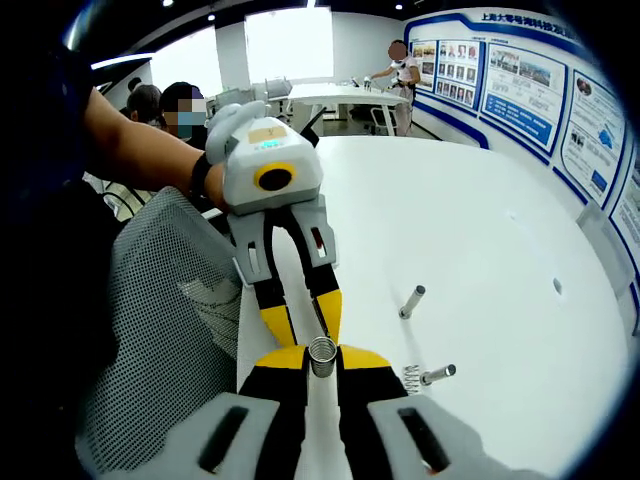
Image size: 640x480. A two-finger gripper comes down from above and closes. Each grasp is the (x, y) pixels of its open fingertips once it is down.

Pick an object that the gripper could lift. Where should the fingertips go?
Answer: [[409, 291], [415, 316]]

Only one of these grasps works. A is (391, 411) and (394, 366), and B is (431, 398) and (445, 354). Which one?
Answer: B

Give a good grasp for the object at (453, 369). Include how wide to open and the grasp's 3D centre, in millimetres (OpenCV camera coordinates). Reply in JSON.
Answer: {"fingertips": [[434, 397], [437, 354]], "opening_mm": 48, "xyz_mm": [112, 128, 160]}

